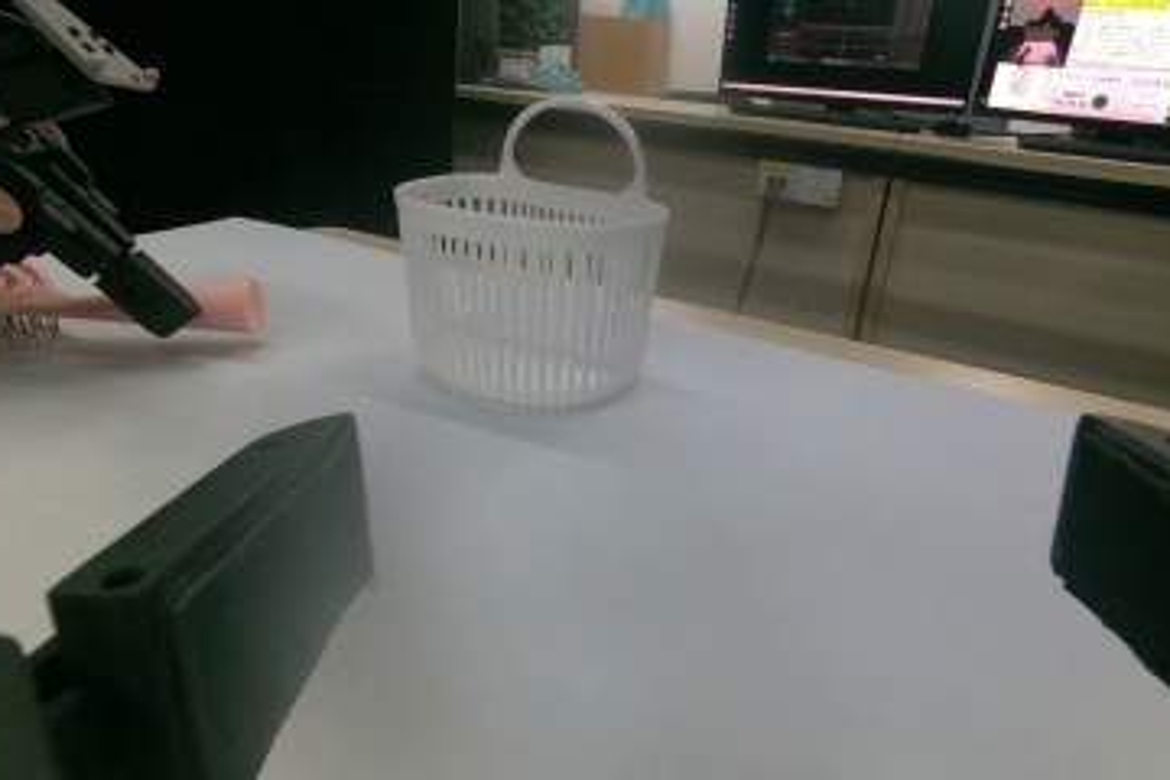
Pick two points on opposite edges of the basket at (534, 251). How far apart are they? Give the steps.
Real span ≈ 12.6 cm
Opposite edges: (408, 270), (662, 237)
Span in pixels = √((662 − 408)² + (270 − 237)²) = 256 px
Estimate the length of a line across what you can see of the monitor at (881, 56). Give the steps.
Real span ≈ 59.7 cm
Opposite edges: (723, 56), (979, 56)
Span in pixels = 979 − 723 = 256 px
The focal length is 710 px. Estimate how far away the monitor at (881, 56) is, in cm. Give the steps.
Distance from the camera = focal length × real span ÷ span in pixels = 710 × 59.7 ÷ 256 = 165.6 cm
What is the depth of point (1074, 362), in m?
1.401
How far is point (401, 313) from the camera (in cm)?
45.8
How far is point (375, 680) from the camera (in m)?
0.197
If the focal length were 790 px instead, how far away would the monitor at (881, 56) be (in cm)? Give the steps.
Distance from the camera = focal length × real span ÷ span in pixels = 790 × 59.7 ÷ 256 = 184.2 cm
